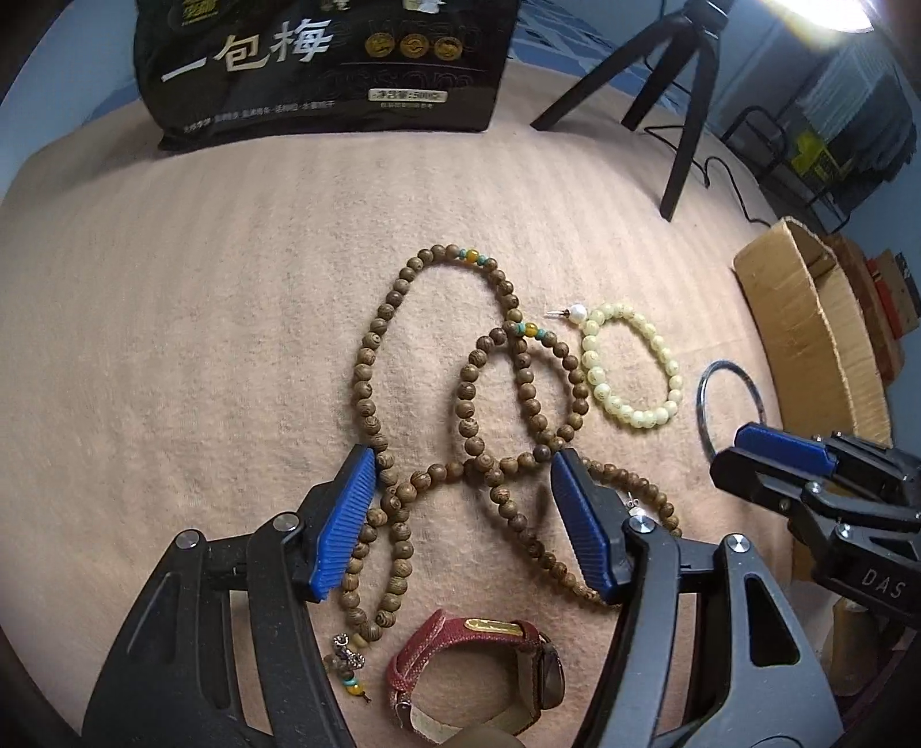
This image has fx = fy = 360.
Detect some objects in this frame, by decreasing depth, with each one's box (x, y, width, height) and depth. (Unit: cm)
- pearl earring: [548, 303, 135, 126]; 15.4 cm
- brown wooden bead necklace: [340, 245, 341, 403]; 11.1 cm

